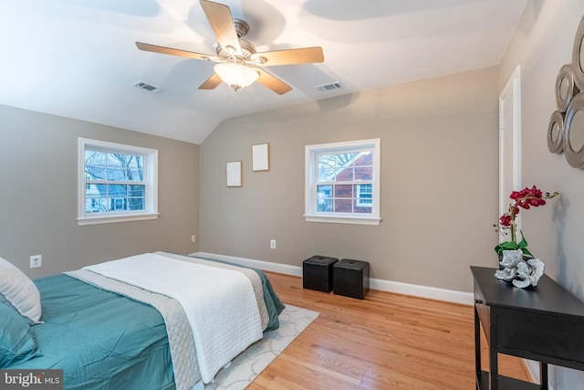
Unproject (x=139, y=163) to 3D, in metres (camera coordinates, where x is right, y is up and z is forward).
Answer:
(-2.48, 0.52, 4.13)

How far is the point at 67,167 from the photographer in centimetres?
324

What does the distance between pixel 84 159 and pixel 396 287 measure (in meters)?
4.36

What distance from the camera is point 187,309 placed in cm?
155

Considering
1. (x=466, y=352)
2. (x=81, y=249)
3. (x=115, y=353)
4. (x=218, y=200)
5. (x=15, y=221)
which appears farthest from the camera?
(x=218, y=200)

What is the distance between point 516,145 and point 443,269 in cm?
153

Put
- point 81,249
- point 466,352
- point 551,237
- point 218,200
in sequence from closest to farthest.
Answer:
point 551,237
point 466,352
point 81,249
point 218,200

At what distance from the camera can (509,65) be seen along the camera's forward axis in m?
2.26

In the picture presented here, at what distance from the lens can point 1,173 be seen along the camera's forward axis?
9.07ft

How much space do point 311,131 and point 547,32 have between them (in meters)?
2.49

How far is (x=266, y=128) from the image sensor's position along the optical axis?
159 inches

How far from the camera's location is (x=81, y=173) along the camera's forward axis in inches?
132

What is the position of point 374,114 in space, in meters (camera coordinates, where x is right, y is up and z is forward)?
(1.05, 1.02, 3.24)

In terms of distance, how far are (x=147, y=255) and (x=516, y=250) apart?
2.90 m

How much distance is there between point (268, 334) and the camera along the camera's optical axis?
2236 millimetres

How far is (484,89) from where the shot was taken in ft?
8.88

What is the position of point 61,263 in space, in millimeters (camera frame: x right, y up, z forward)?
(-2878, -855, 3184)

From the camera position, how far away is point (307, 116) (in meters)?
3.70

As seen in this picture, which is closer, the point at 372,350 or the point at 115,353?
the point at 115,353

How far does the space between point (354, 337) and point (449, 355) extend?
2.34 feet

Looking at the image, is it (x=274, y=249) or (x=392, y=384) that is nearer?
(x=392, y=384)

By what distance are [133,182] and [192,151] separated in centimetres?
114
